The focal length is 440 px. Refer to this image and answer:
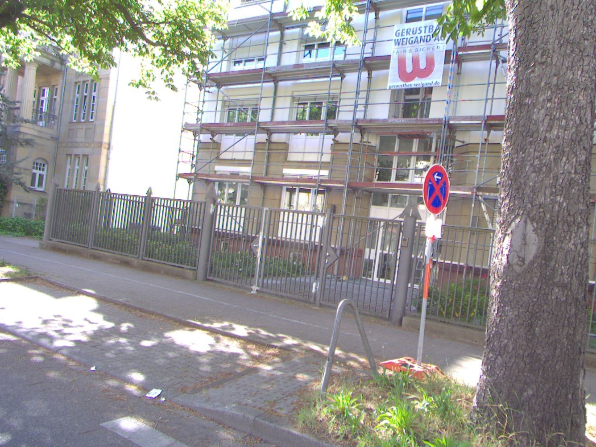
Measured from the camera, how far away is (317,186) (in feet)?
50.4

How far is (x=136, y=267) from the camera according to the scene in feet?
41.9

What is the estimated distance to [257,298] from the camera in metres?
9.94

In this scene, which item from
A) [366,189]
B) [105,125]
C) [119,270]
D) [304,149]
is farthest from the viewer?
[105,125]

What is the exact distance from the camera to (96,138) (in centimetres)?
2547

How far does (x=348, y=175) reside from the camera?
1472 centimetres

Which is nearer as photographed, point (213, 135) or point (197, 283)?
point (197, 283)

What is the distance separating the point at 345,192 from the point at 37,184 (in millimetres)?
20018

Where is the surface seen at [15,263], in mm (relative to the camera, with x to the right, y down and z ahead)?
(-6775, 959, 11471)

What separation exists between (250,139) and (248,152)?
0.51 m

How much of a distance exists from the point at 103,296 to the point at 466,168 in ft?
35.0

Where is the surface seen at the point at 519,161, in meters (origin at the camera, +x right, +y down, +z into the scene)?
(1.67, -0.45, 3.18)

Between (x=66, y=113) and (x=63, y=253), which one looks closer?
(x=63, y=253)

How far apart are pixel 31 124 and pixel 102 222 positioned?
14300 mm

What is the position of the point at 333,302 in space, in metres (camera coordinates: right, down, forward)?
(0.85, 1.78, 10.14)

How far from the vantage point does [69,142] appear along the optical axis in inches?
1061

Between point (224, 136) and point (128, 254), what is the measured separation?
321 inches

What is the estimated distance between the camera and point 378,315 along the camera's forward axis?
852 centimetres

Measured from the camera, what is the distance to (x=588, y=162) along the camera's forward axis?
2994 millimetres

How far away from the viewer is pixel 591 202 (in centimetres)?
301

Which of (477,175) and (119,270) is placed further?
(477,175)

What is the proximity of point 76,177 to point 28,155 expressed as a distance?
9.00 ft

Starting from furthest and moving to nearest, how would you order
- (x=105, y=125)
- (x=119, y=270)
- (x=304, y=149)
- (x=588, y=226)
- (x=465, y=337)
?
(x=105, y=125), (x=304, y=149), (x=119, y=270), (x=465, y=337), (x=588, y=226)
